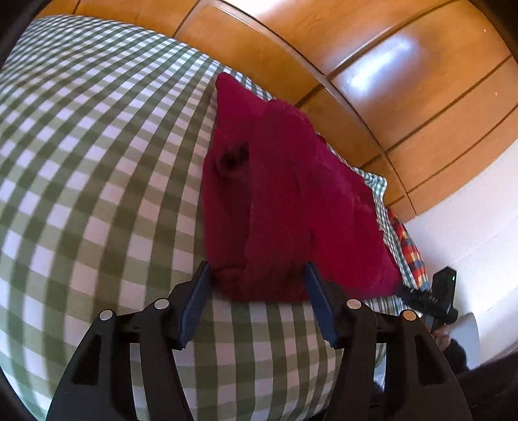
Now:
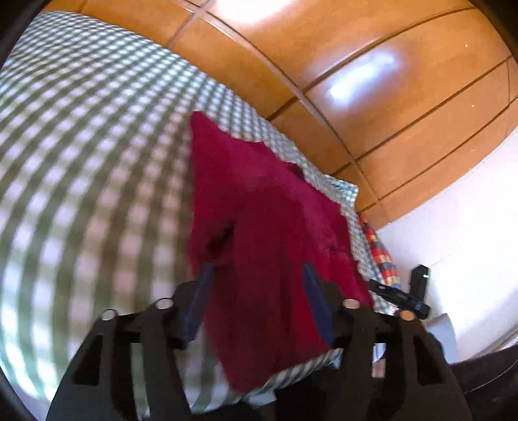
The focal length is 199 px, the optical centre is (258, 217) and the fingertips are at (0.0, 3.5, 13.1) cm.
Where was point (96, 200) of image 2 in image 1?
[97, 198]
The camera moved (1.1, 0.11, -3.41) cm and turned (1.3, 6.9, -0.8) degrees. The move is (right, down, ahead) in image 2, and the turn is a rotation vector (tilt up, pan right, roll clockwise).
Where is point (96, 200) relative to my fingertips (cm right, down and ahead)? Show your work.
In image 1: (97, 198)
Lens distortion: significant, but it mostly cancels in the depth
With the camera's turn undone = (97, 198) rotated by (-1.3, -6.9, 0.8) degrees = (54, 198)
Shift in x = 54 − 96 = -42 px
Pixels from centre = 54 − 258 = -204 px
Depth = (focal length × move right − pixels from centre × move ahead) ÷ shift = (199 × 1.1 − (-204) × (-3.41)) ÷ (-42) = (218.9 − 695.64) ÷ (-42) = -476.74 ÷ (-42) = 11.4 cm
Right of the camera ≈ -12.4 cm
Down from the camera ≈ -1.3 cm
Offset = (right, down, depth) − fingertips = (-12.4, -1.3, 11.4) − (0.0, 3.5, 13.1) = (-12.4, -4.8, -1.7) cm
Is that point where the fingertips would close? no
